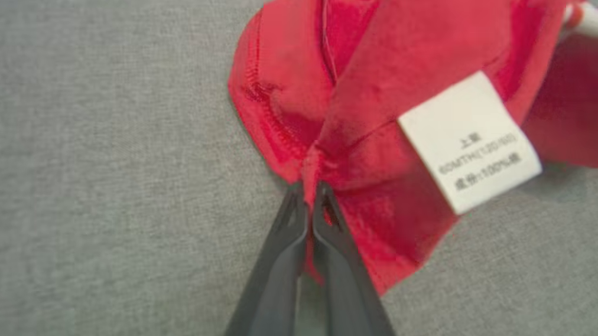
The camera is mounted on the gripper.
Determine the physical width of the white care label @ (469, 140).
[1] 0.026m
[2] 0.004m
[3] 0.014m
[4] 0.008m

1

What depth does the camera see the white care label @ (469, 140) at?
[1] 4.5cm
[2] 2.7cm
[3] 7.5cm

3

